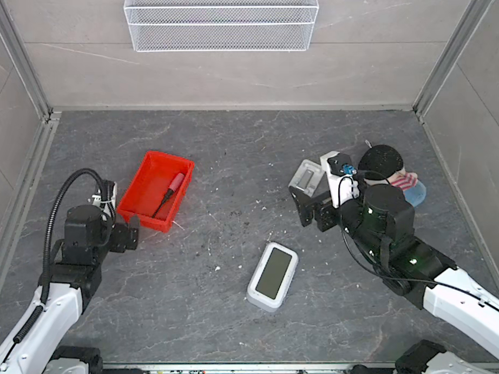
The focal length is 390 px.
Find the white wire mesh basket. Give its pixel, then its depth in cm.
(157, 21), 95.9 cm
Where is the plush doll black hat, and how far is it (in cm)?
(380, 160), 100.0 cm
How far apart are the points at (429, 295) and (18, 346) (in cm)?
53.9
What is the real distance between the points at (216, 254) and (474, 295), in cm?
53.9
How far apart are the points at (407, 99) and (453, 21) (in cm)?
26.6
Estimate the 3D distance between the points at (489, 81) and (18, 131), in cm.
126.7
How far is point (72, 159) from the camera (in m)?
1.12
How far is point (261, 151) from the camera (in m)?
1.13
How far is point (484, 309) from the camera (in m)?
0.50
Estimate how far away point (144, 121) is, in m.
1.21
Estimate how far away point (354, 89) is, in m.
1.22
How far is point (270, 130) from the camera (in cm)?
118.9
